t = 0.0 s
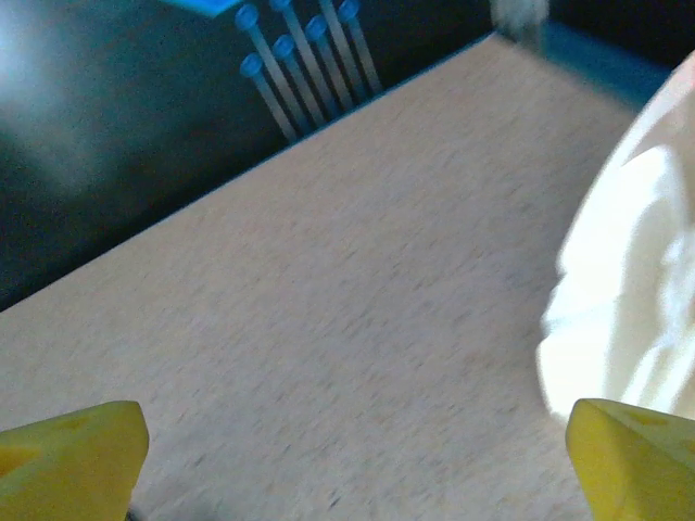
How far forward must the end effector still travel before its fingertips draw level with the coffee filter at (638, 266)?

6.8 cm

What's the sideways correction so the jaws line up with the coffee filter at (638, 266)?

right by 10.2 cm

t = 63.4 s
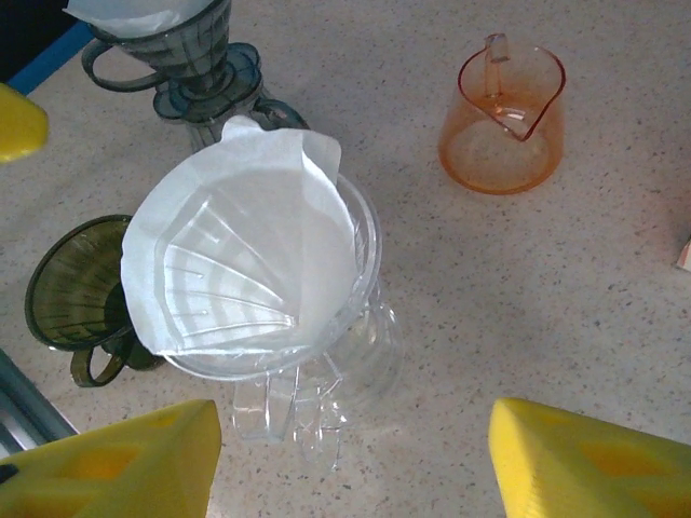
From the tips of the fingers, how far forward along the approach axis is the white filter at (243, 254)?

10.2 cm

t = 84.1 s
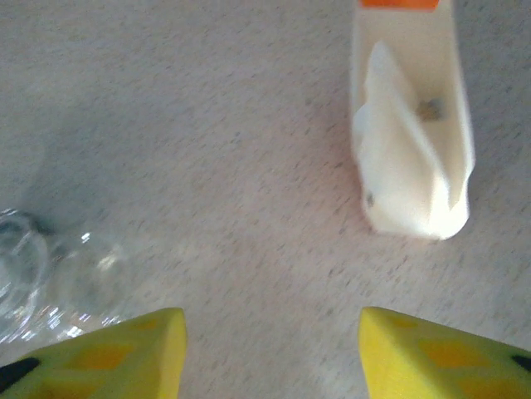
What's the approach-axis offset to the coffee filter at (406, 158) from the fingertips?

11.9 cm

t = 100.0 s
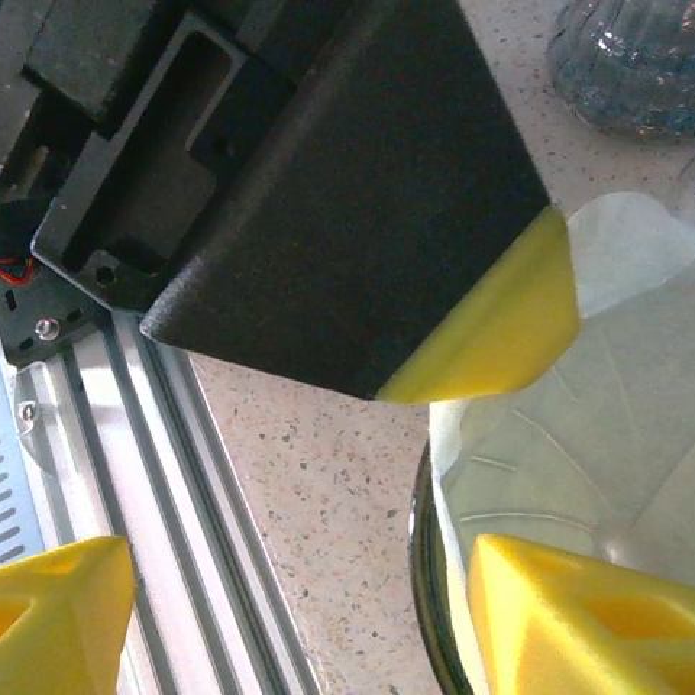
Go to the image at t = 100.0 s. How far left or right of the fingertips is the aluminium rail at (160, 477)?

left by 7.1 cm

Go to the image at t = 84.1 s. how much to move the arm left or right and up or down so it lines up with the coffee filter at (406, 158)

right by 8.3 cm / up by 1.0 cm

